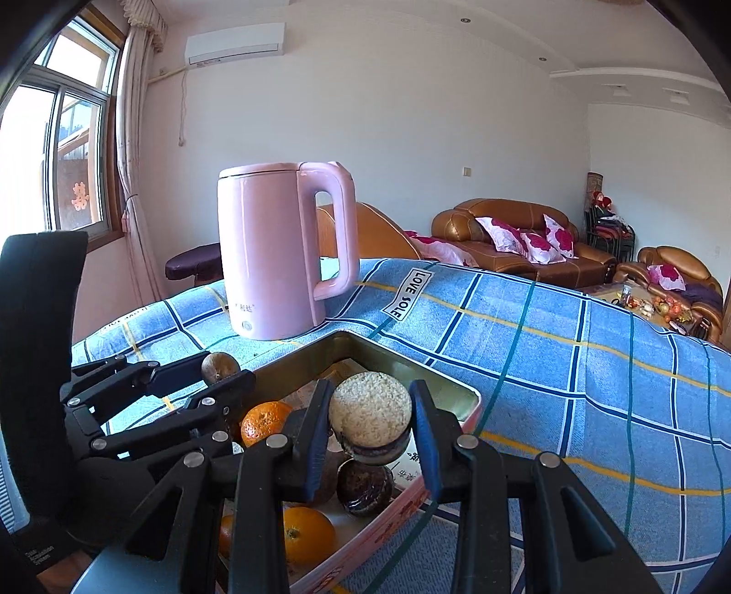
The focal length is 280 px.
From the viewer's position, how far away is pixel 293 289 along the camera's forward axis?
13.06 inches

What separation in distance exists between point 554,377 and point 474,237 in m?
2.13

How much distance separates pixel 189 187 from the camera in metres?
1.68

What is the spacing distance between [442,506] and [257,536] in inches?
5.90

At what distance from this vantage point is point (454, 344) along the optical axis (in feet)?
1.01

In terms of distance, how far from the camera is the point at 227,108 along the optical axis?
1514mm

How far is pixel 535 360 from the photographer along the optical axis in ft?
0.86

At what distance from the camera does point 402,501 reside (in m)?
0.12

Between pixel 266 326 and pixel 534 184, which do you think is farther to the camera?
pixel 534 184

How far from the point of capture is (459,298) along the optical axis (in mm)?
352

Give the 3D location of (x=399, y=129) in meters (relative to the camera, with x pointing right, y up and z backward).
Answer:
(0.259, 1.586, -2.018)

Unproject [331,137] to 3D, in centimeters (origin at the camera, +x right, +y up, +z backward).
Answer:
(-30.0, 140.2, -189.3)

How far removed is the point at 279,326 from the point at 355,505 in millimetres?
246

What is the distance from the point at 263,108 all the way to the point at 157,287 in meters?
1.57

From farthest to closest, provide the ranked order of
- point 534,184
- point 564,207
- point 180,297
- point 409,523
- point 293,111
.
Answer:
point 564,207
point 534,184
point 293,111
point 180,297
point 409,523

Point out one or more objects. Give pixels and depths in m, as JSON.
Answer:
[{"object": "rice-topped disc", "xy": [370, 414], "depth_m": 0.100}]

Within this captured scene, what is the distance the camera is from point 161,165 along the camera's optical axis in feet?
4.93

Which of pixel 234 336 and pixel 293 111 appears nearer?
pixel 234 336
